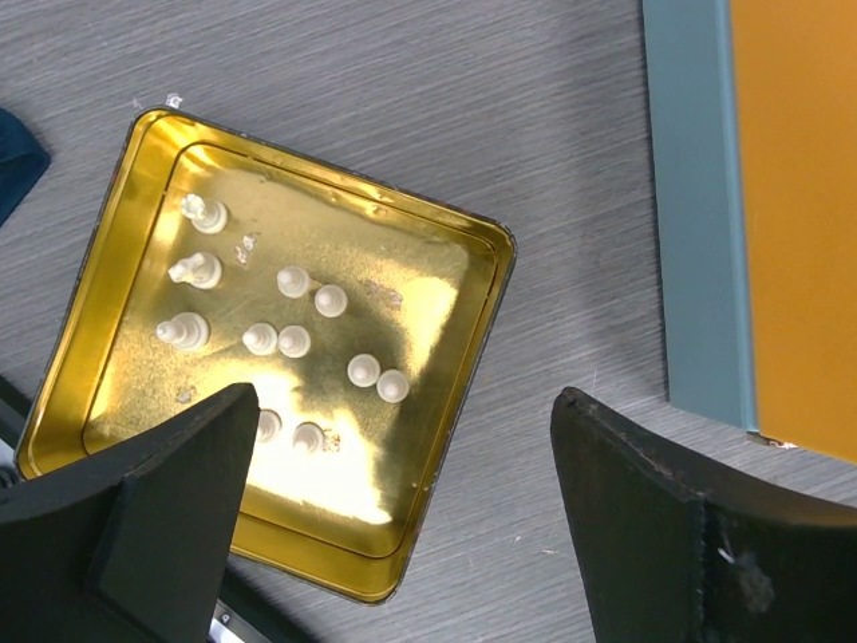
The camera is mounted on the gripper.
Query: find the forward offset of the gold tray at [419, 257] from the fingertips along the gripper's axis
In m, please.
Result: 0.130 meters.
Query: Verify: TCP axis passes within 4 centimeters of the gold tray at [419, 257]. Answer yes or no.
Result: No.
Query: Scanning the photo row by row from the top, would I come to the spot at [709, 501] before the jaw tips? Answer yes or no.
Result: No.
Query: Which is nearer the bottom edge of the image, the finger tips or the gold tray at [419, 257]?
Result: The finger tips.
